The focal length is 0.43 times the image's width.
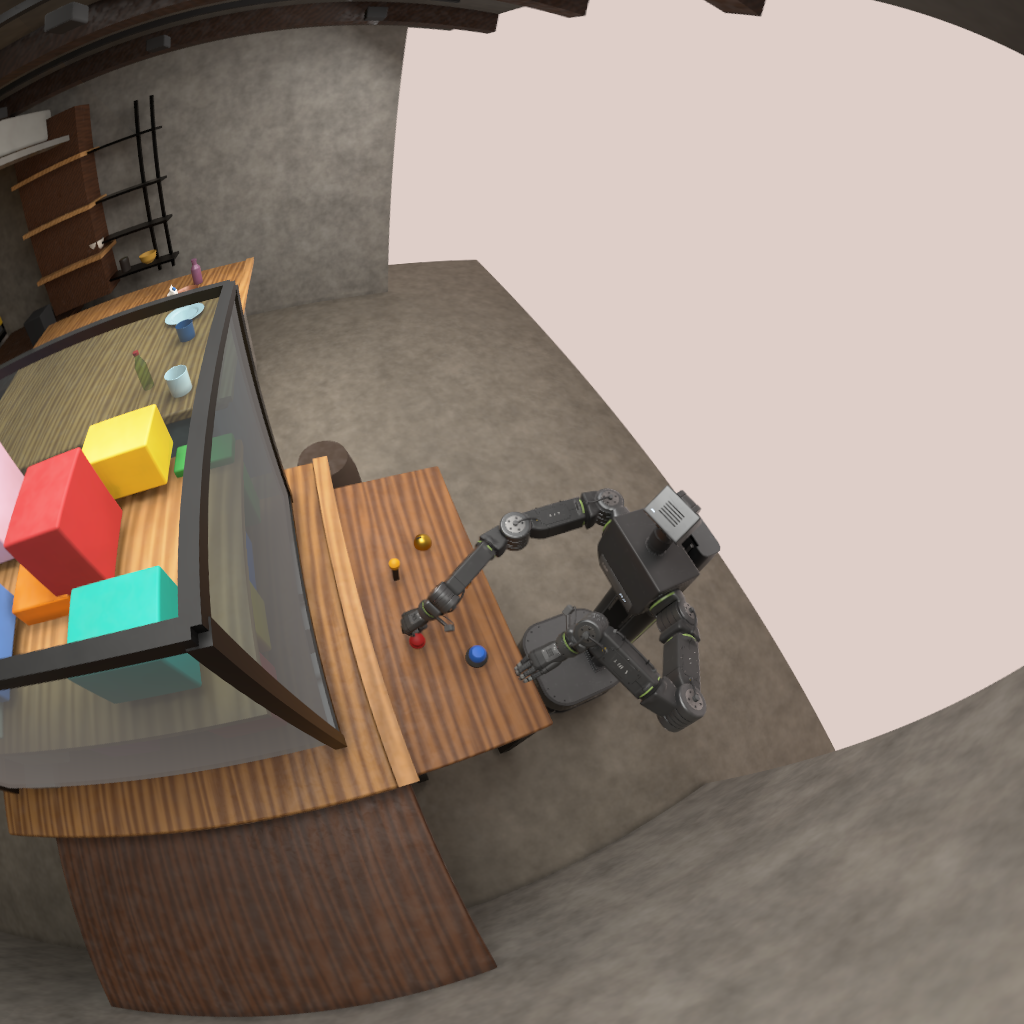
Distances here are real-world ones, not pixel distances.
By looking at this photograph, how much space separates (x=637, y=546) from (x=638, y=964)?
3.588ft

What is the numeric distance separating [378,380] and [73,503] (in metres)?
2.966

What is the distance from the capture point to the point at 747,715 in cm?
215.6

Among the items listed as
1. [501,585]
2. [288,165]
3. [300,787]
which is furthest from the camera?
[288,165]

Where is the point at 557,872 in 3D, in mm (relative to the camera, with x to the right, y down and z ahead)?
(209, 1655, 1535)

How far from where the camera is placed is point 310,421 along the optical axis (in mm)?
3002

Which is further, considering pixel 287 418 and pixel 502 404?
pixel 502 404

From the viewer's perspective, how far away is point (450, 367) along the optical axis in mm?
3647

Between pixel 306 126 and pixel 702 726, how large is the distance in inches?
217.77

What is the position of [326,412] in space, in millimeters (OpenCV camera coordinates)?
(-1411, -757, 3083)

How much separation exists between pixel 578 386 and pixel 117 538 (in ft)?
11.725

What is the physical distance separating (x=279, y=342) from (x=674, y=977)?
473.5cm

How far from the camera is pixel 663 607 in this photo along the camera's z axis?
117.4 cm

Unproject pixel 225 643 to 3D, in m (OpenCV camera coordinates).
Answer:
(-0.334, 0.153, 0.422)

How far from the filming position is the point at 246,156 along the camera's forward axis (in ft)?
8.290

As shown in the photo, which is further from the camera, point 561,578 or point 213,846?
point 561,578

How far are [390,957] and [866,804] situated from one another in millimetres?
1308

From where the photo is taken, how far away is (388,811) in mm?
1002

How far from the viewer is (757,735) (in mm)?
2081

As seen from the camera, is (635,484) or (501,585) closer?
(501,585)

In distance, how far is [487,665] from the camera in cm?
132.1

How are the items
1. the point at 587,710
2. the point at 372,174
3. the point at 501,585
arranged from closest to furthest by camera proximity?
the point at 587,710 → the point at 501,585 → the point at 372,174

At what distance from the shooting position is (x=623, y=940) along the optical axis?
69.4 cm
